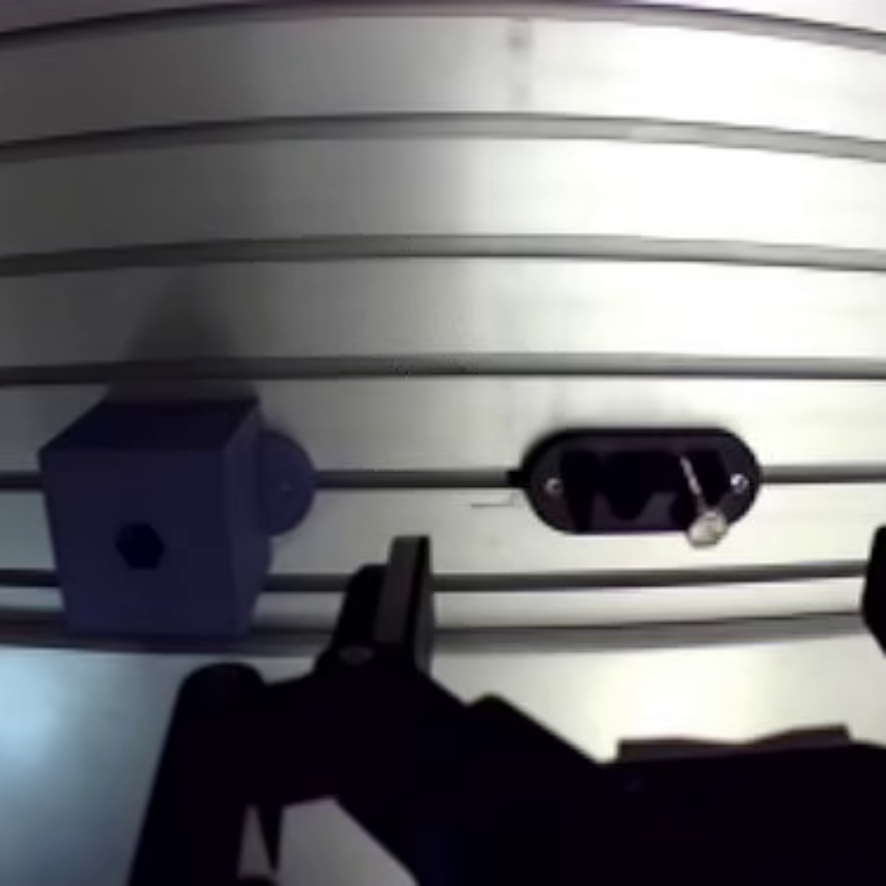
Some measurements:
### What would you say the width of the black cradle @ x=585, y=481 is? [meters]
approximately 0.043 m

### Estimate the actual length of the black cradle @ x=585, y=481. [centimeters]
approximately 10.8 cm

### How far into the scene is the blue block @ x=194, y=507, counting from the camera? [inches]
approximately 12.3 in

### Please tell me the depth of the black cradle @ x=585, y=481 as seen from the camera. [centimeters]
approximately 38.1 cm

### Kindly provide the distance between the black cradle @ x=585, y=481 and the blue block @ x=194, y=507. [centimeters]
approximately 16.1 cm

